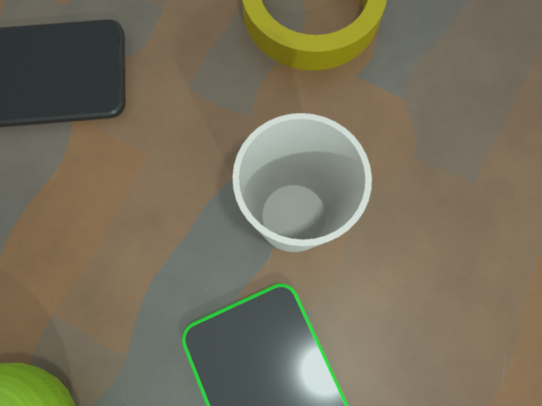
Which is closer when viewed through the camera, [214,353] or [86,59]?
[214,353]

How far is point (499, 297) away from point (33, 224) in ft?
0.992

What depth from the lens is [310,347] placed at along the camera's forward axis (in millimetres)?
285

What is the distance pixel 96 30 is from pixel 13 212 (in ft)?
0.454

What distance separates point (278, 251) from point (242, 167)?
8.8cm

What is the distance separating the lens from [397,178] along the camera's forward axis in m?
0.320

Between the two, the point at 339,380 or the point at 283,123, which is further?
the point at 339,380

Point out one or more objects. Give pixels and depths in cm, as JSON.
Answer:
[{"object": "cup", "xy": [301, 181], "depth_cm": 30.8}]

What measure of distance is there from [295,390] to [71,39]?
279 millimetres

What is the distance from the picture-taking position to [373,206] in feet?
1.035

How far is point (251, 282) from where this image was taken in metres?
0.303

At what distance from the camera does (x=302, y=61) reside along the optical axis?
0.330 metres

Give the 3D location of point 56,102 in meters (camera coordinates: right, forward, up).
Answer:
(-0.146, 0.325, 0.068)

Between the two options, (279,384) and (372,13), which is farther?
(372,13)

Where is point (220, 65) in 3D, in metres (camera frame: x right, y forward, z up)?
(-0.036, 0.341, 0.098)

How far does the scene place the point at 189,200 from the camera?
0.316 m

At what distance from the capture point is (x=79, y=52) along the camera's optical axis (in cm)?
33.4

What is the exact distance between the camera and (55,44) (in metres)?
0.336
